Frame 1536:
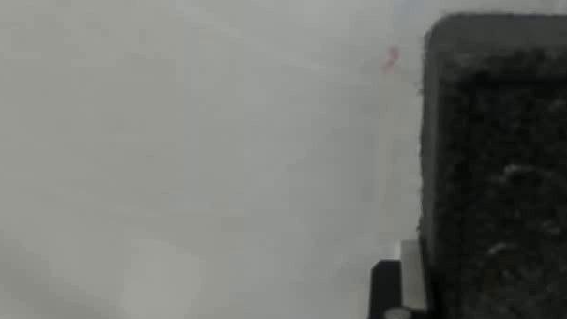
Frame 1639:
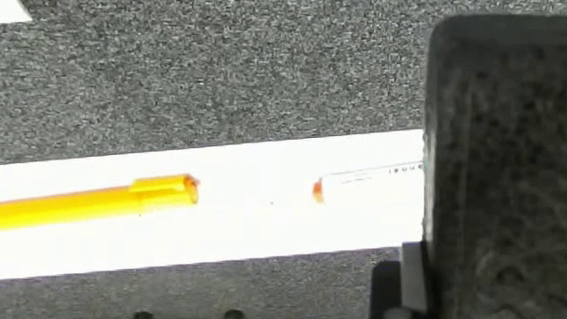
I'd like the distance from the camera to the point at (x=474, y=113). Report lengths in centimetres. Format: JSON {"answer_cm": 12.5}
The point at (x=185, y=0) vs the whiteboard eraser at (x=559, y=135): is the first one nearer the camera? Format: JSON {"answer": false}
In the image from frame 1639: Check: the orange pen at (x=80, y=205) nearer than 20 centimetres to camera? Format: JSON {"answer": false}
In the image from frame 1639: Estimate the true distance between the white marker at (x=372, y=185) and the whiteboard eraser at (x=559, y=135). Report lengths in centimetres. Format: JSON {"answer_cm": 24.7}
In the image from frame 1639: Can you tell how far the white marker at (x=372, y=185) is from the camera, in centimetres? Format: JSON {"answer_cm": 37.1}
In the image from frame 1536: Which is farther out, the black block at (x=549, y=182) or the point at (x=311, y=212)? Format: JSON {"answer": "point at (x=311, y=212)"}
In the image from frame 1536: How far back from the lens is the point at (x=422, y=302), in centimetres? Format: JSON {"answer_cm": 13.0}
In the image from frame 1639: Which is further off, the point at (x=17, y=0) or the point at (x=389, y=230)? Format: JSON {"answer": "point at (x=17, y=0)"}
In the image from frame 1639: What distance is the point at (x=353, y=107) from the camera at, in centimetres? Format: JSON {"answer_cm": 149.4}
